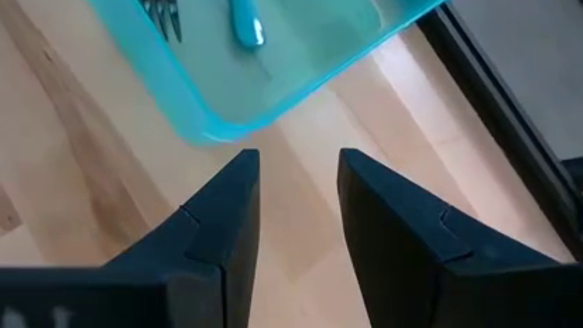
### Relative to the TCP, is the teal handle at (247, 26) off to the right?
Nope.

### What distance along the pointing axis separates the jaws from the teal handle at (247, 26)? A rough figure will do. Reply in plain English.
Looks like 17 centimeters.

